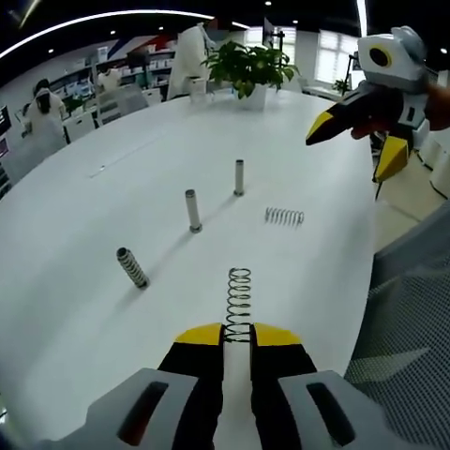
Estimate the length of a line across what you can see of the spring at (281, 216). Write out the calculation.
Physical span ≈ 5.4 cm
Edge pixels: (266, 214), (303, 219)
Span in the image = sqrt((303 - 266)^2 + (219 - 214)^2) = 37 px
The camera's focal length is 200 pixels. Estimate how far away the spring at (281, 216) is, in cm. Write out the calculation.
Distance from the camera = focal length * physical span / span in the image = 200 * 5.4 / 37 = 29.2 cm
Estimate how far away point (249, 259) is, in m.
0.227
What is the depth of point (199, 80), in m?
0.742
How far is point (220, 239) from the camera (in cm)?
24.5
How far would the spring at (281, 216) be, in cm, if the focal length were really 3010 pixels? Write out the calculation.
Distance from the camera = focal length * physical span / span in the image = 3010 * 5.4 / 37 = 439.3 cm
